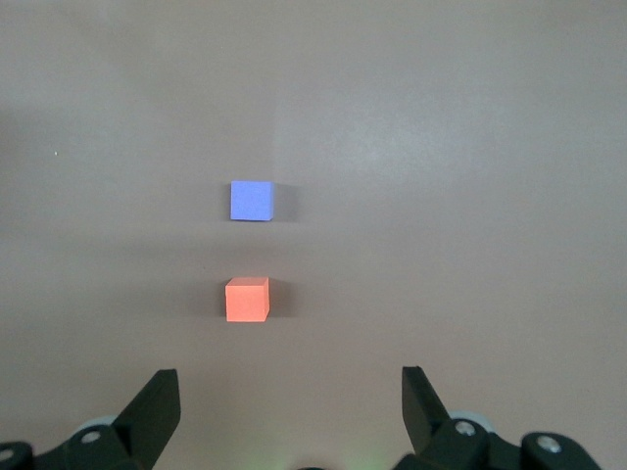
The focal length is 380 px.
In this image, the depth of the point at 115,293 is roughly 678 mm.
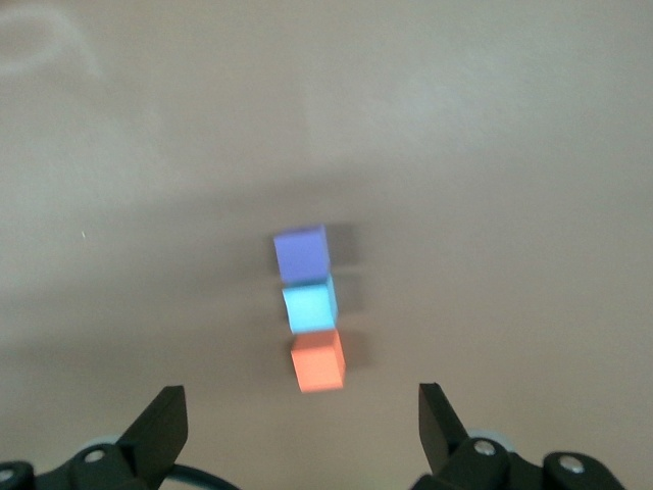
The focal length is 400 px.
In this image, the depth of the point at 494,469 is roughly 96 mm.
